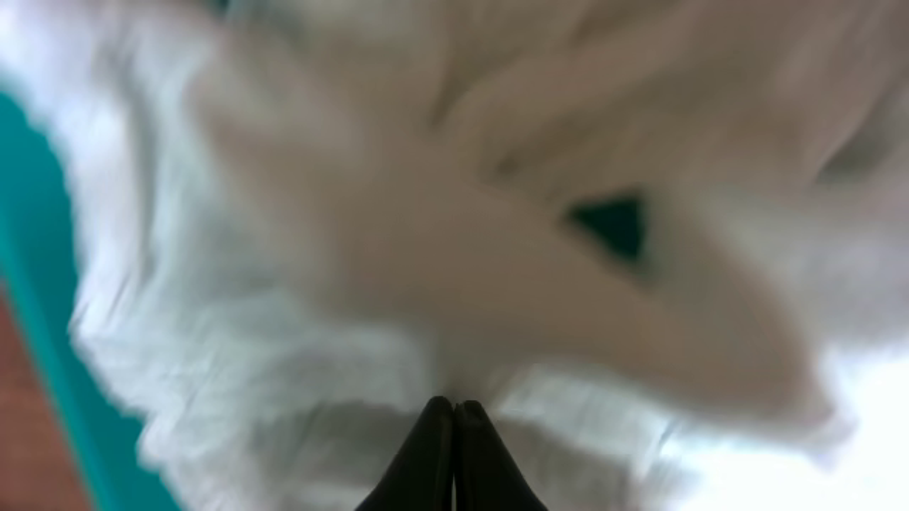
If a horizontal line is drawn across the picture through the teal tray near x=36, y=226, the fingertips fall below it.
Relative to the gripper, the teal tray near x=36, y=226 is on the left.
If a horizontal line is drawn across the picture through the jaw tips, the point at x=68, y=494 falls below it.
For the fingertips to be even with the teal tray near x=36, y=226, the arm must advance 0.3 in.
